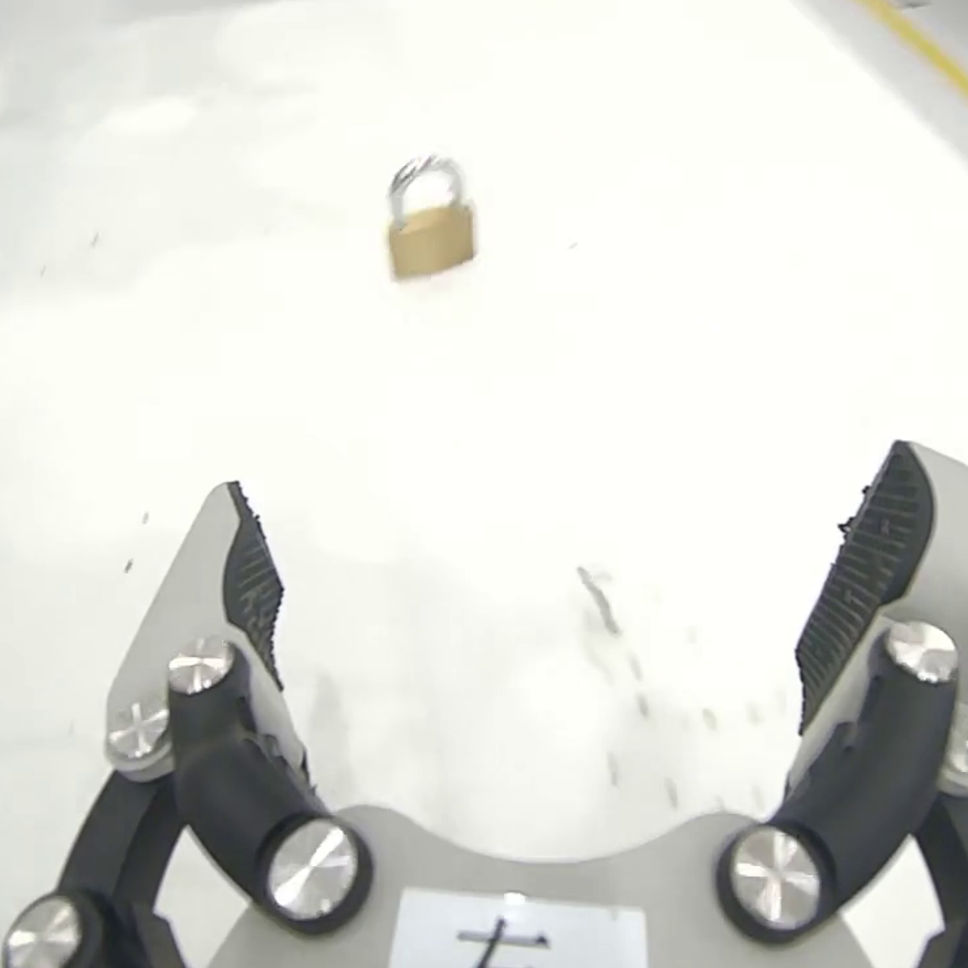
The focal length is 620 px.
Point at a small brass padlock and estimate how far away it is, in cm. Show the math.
Position in the image: (436, 237)
Edge pixels: (391, 220), (471, 209)
Span in pixels = √((471 − 391)² + (220 − 209)²) = 81 px
Real span ≈ 4.0 cm
Distance from the camera = focal length × real span ÷ span in pixels = 620 × 4.0 ÷ 81 = 30.6 cm
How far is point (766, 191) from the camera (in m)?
0.375
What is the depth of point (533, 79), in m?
0.414
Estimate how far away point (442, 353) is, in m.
0.300
